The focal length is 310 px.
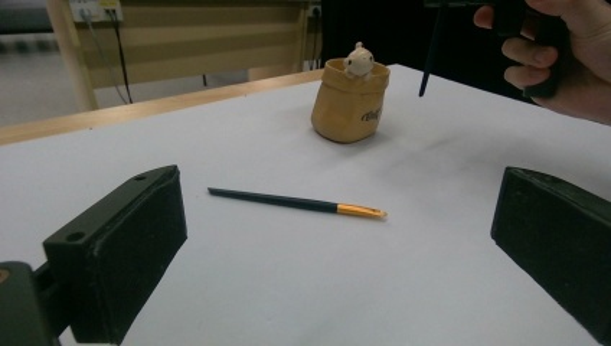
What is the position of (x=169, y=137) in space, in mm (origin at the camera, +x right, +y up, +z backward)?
(-147, 38, -338)

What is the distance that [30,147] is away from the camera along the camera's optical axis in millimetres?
297

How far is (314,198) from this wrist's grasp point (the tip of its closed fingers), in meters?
0.162

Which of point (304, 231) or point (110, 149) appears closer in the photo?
point (304, 231)

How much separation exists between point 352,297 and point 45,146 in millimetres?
318

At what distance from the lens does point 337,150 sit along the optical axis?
0.346 metres

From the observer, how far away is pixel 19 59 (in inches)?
102.02

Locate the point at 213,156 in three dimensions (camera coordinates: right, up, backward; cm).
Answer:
(-9.2, 1.7, -31.5)

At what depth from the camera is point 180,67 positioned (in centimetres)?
155.7

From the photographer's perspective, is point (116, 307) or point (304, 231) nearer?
point (116, 307)

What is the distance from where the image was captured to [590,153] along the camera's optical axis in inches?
15.31

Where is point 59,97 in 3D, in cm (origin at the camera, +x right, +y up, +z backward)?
(-162.6, 50.2, -205.3)

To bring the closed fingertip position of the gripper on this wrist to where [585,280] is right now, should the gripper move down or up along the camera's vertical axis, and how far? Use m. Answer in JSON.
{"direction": "down", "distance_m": 0.021}

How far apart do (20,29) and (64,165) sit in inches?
138.70

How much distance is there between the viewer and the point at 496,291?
0.206 m

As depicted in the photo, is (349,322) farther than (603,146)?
No

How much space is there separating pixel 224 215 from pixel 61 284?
0.617 feet

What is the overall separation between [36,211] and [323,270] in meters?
0.214

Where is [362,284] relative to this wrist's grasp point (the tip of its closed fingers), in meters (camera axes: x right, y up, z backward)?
(0.027, -0.070, -0.090)

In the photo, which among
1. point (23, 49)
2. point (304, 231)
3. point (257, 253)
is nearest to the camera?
point (257, 253)

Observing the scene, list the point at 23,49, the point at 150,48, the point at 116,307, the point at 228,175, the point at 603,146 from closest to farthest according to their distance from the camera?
the point at 116,307 → the point at 228,175 → the point at 603,146 → the point at 150,48 → the point at 23,49

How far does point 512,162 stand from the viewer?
0.356 m

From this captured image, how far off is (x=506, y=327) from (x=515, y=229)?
14.5 cm

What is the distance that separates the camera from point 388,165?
0.330 m

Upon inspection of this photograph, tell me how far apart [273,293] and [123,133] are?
257mm

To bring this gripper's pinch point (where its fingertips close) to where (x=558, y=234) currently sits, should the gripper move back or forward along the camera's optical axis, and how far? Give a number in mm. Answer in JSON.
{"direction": "back", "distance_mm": 41}

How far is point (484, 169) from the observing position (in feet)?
1.112
